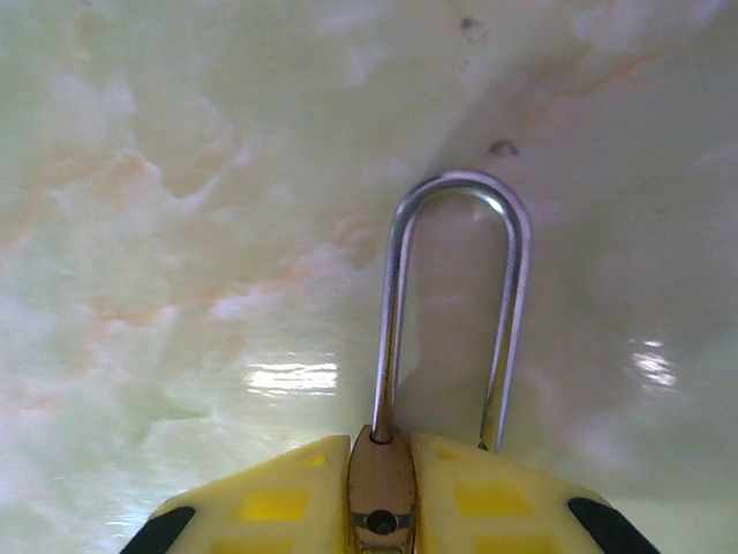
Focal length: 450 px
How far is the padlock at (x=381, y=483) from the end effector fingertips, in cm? That's about 1.1 cm.
